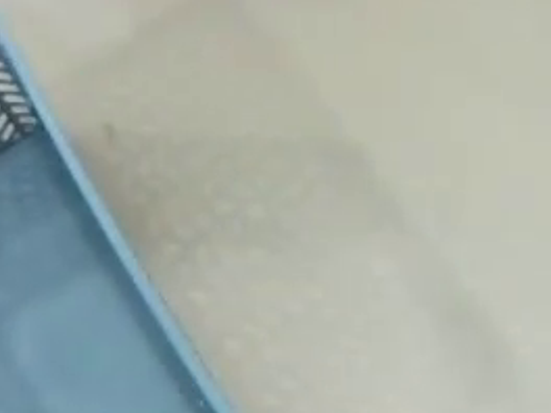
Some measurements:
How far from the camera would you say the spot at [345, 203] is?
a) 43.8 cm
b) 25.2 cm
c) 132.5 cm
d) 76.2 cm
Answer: a)
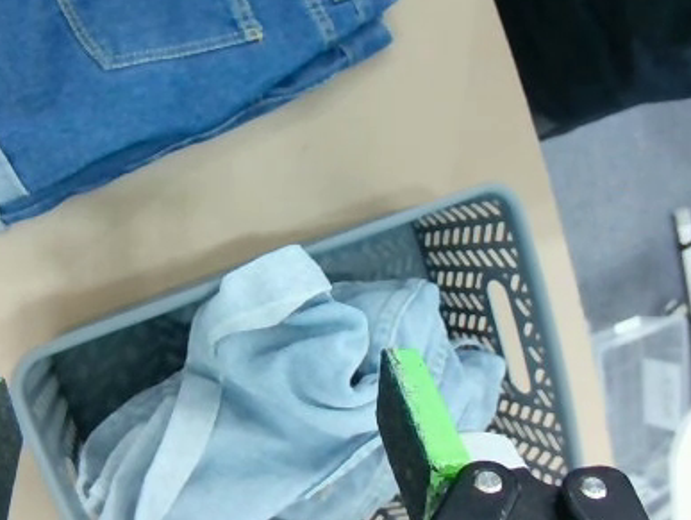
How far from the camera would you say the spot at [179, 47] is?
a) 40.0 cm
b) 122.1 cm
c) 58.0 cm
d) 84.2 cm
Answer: a)
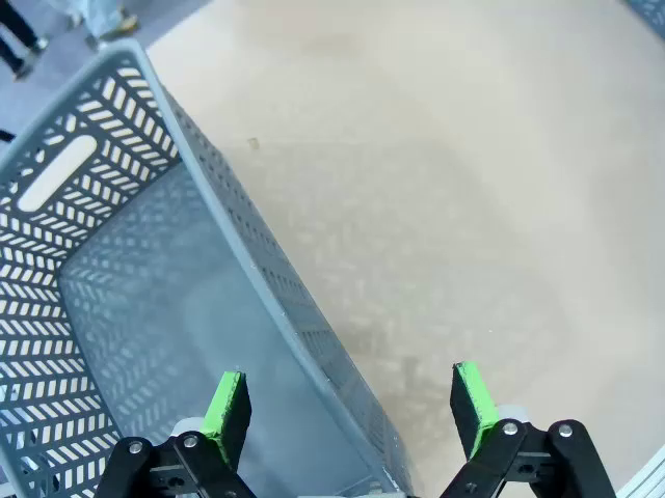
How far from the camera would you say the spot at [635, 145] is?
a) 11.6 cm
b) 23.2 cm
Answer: b)
